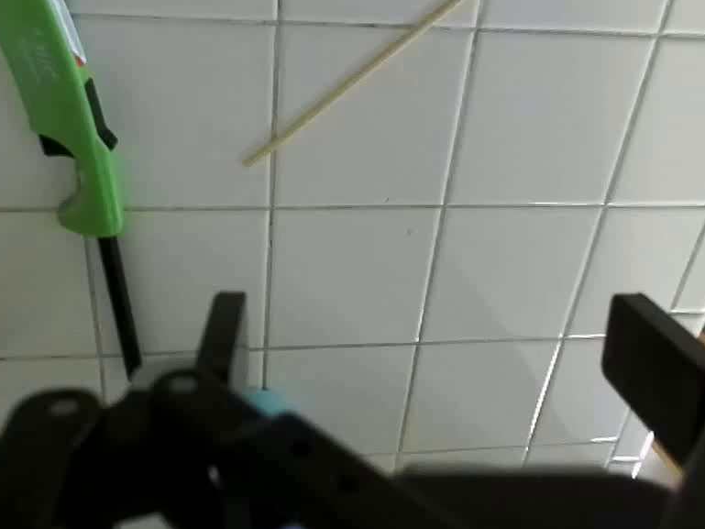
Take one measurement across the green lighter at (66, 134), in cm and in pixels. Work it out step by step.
Real size ~ 3.7 cm
Opposite edges: (40, 145), (104, 120)
Size in pixels = sqrt((104 - 40)**2 + (145 - 120)**2) = 69 px
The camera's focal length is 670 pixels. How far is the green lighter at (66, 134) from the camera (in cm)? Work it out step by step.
Depth = focal length * real size / size in pixels = 670 * 3.7 / 69 = 35.9 cm
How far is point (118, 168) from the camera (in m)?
0.394
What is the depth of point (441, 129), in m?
0.408
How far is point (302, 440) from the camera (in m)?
0.094
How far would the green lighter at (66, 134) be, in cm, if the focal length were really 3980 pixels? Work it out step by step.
Depth = focal length * real size / size in pixels = 3980 * 3.7 / 69 = 213.4 cm
